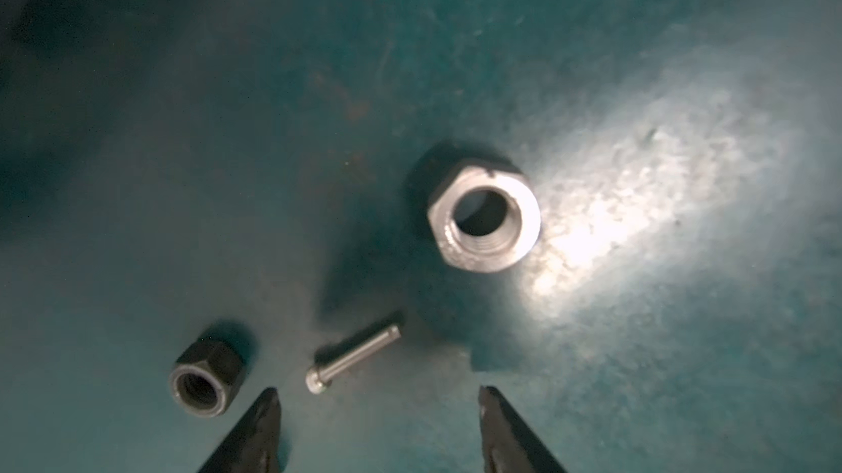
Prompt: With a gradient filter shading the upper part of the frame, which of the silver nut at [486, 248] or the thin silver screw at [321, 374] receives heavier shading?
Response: The silver nut

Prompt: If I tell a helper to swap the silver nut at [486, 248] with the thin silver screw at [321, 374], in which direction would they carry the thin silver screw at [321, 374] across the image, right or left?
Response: Right

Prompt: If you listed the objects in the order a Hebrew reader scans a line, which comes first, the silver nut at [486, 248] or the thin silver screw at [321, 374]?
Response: The silver nut

